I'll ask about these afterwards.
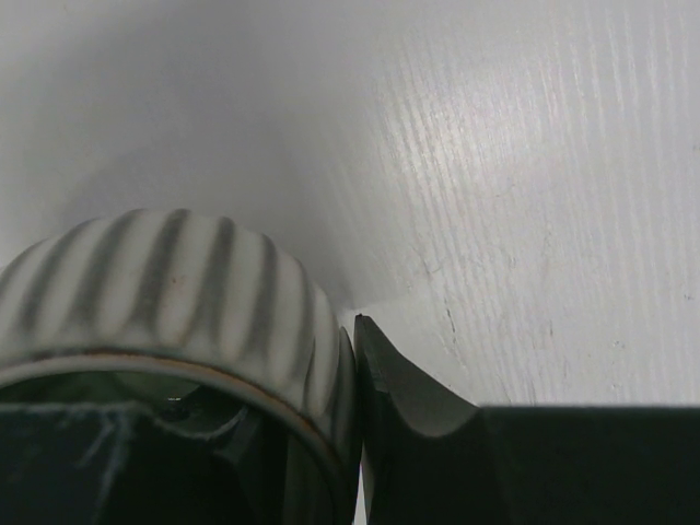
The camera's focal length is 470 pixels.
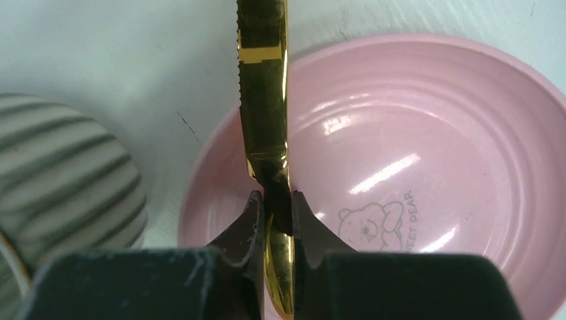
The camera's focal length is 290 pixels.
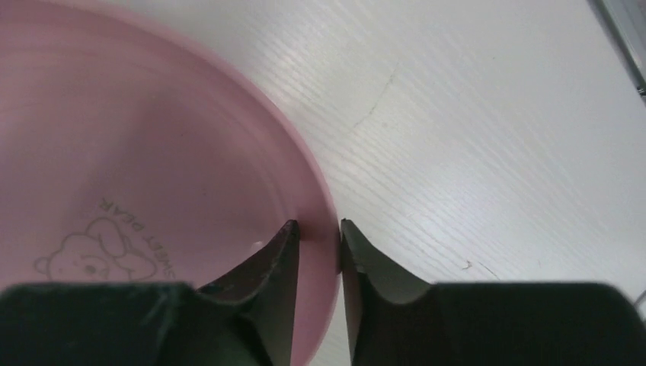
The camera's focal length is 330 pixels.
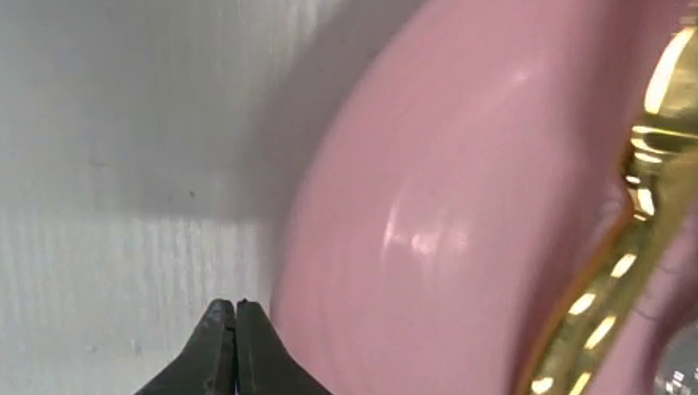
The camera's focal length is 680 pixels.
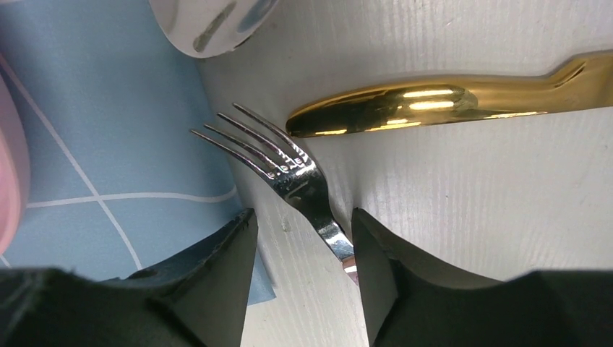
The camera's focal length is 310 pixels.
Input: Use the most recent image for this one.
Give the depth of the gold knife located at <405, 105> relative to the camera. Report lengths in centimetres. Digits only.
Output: 10.5
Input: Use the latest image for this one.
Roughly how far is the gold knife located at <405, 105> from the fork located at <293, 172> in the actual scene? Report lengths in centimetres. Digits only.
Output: 5.0
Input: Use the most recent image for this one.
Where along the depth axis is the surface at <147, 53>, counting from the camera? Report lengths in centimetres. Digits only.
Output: 10.0
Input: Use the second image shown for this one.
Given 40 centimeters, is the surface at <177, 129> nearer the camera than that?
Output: Yes
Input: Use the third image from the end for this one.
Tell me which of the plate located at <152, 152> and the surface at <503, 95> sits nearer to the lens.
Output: plate located at <152, 152>
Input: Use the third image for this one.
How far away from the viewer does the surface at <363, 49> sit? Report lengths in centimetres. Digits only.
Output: 14.4
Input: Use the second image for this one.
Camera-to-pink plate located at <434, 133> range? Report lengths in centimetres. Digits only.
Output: 14.8
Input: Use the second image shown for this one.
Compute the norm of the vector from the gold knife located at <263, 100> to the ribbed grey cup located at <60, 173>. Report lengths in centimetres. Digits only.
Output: 7.6
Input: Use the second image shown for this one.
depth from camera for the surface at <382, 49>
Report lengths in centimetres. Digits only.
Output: 13.2
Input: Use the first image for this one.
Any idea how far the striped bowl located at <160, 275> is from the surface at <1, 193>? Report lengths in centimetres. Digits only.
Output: 9.1
